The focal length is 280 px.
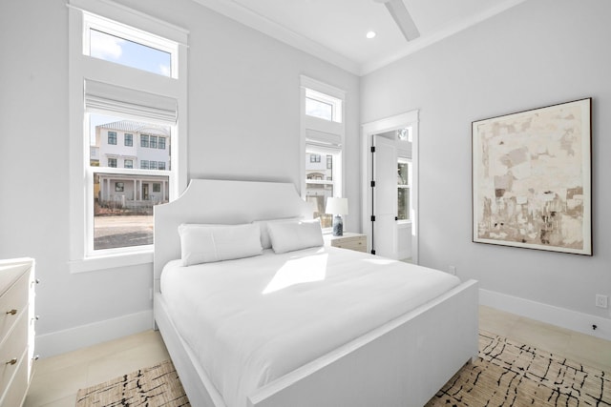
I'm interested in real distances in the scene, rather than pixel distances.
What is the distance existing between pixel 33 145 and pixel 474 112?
163 inches

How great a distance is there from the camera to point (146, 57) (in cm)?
266

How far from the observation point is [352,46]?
3848 millimetres

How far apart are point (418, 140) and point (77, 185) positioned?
12.2ft

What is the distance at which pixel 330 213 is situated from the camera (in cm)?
394

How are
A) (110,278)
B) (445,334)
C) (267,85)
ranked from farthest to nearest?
(267,85)
(110,278)
(445,334)

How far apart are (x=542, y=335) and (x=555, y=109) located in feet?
6.73

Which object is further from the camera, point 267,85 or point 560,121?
point 267,85

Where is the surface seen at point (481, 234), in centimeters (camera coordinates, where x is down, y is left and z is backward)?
(34, -196, -314)

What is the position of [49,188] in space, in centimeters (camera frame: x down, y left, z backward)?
(-12, 197, -217)

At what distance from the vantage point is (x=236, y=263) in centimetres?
234

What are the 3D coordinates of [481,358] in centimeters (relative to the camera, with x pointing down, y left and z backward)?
(115, -131, -209)

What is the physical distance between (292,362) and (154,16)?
309cm

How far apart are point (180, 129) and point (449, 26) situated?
3288 mm

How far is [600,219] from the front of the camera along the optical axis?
242 cm

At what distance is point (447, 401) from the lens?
1.66 metres

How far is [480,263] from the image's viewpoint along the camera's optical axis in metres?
3.19

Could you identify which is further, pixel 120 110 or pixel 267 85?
pixel 267 85

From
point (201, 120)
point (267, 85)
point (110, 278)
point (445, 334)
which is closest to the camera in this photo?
point (445, 334)

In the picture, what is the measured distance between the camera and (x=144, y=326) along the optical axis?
8.45 feet

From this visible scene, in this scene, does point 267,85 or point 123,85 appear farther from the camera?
point 267,85

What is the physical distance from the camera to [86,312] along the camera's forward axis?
91.4 inches

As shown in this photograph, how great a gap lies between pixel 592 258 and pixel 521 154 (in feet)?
3.58
